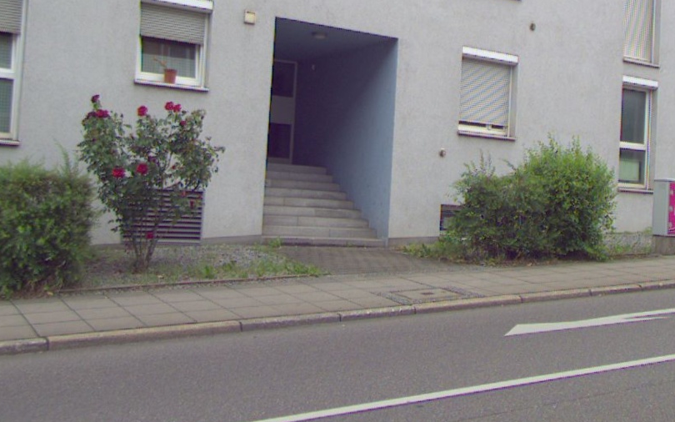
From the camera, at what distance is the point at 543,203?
13.3 m

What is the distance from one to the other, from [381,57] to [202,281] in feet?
21.7

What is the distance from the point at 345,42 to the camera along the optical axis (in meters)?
16.2

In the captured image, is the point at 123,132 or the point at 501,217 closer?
the point at 123,132

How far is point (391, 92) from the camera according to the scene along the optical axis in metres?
14.8

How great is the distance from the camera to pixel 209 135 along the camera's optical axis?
43.0 feet

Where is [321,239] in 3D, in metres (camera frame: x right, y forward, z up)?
(-0.28, 14.38, -0.47)

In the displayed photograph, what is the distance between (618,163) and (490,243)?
21.0ft

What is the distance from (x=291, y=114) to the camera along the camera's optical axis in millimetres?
18322

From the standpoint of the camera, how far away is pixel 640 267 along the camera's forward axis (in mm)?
12200

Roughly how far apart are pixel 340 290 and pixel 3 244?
12.6 ft

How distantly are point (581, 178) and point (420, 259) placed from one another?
3.05m

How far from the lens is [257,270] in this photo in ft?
35.7

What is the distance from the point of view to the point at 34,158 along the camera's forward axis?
9808 millimetres

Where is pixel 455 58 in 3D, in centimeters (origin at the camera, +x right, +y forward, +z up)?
(229, 1564, 283)

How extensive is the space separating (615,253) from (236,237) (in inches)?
247

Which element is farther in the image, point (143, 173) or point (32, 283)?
point (143, 173)

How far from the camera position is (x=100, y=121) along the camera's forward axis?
37.4ft

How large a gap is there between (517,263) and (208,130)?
5.23 metres

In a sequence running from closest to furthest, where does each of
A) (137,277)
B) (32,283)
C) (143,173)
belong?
(32,283) < (137,277) < (143,173)

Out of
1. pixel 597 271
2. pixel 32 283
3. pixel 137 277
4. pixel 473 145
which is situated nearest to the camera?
pixel 32 283

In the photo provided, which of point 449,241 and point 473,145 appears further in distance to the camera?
point 473,145

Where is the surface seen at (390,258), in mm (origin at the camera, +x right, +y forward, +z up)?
(808, 12500, -678)
